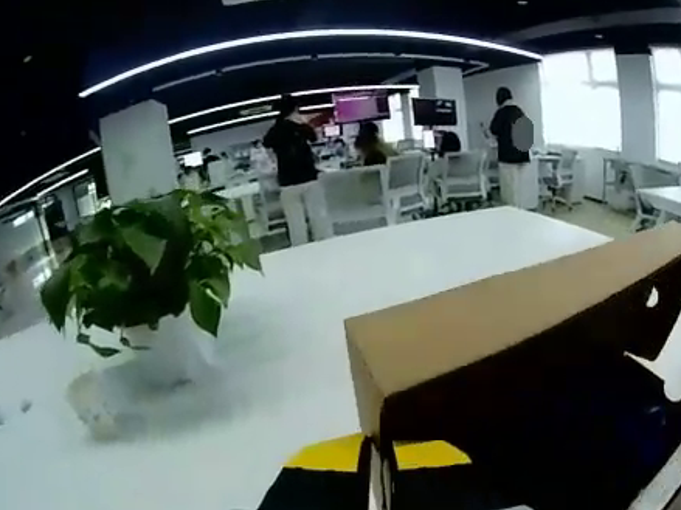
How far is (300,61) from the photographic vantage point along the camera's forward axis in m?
4.934

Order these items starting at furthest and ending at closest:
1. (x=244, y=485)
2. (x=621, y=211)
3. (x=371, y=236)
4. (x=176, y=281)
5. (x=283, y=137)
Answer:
1. (x=621, y=211)
2. (x=283, y=137)
3. (x=371, y=236)
4. (x=176, y=281)
5. (x=244, y=485)

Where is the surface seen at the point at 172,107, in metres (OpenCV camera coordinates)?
(-3.280, -2.883, 5.290)

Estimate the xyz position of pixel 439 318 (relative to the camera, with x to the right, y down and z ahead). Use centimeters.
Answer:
(3.6, 2.3, 11.4)

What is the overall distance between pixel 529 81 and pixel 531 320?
6708 millimetres

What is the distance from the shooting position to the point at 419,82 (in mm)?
6231

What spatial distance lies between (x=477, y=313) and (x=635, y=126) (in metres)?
5.575

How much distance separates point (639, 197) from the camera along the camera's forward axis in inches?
62.90

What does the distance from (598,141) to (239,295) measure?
18.488ft

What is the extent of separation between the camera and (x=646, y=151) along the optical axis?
3.037m

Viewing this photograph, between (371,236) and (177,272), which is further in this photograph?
(371,236)

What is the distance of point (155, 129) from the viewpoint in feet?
14.989

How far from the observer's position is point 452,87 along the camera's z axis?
5.950 metres

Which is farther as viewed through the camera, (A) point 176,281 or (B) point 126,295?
(A) point 176,281

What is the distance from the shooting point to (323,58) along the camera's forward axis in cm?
492.4

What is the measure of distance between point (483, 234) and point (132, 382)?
3.164 ft

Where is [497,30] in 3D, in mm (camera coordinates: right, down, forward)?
(2419, -3863, 4062)

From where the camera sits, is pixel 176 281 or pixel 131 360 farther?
pixel 131 360

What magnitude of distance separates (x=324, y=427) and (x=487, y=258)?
0.581m

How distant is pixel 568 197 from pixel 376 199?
3643 mm

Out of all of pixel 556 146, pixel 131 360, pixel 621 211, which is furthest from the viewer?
pixel 556 146

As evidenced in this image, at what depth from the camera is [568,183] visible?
3.941m

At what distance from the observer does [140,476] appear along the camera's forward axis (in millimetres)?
285
